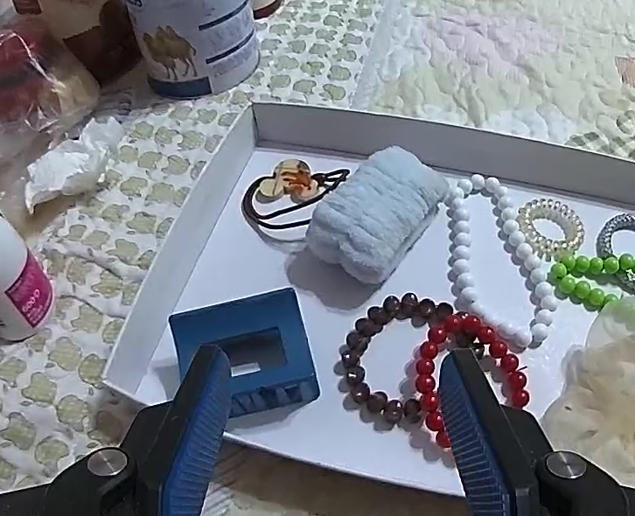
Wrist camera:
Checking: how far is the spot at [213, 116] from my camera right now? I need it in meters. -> around 0.395 m
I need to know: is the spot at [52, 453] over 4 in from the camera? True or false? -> true
